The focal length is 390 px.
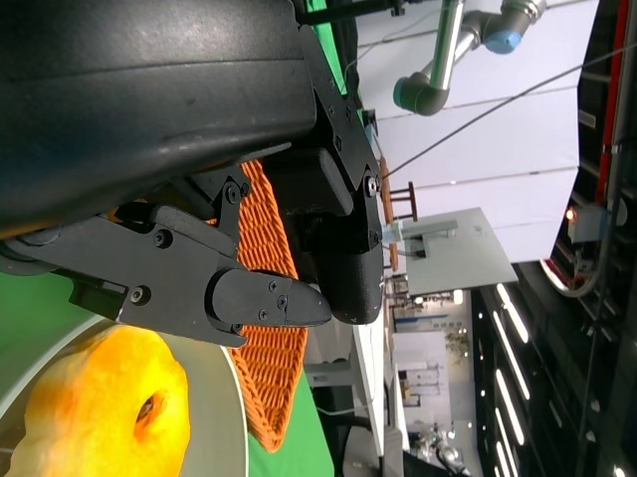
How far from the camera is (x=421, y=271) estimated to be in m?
1.365

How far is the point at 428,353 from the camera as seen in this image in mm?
5472

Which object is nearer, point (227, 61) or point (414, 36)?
point (227, 61)

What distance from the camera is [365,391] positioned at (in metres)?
1.250

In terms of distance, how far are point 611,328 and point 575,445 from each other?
6.335 ft

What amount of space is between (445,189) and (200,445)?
6.243 feet

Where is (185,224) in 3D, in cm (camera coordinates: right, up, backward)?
(-3.3, 0.4, -9.1)

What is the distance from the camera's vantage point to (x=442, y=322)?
547.9 cm

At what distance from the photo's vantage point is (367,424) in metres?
1.662

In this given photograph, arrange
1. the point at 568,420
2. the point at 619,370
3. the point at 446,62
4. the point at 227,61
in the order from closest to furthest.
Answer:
the point at 227,61
the point at 446,62
the point at 619,370
the point at 568,420

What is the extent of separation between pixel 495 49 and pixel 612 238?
3.273 metres

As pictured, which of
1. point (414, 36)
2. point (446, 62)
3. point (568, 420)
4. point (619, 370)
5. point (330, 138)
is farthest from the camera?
point (568, 420)

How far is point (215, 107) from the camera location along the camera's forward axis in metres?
0.074

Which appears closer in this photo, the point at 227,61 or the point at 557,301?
the point at 227,61

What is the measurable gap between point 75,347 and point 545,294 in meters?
5.844

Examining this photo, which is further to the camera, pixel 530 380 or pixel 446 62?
pixel 530 380

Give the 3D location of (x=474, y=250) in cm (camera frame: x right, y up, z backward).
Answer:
(52.3, -4.0, -136.5)

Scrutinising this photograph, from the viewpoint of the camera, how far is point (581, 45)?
1.586 m

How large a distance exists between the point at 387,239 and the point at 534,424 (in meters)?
5.743

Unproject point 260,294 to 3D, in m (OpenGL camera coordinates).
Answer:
(-0.019, -0.016, -0.114)

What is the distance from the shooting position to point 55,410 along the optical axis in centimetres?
16.7

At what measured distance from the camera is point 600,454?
424.4 cm

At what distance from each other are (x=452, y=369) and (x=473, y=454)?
50.35 inches
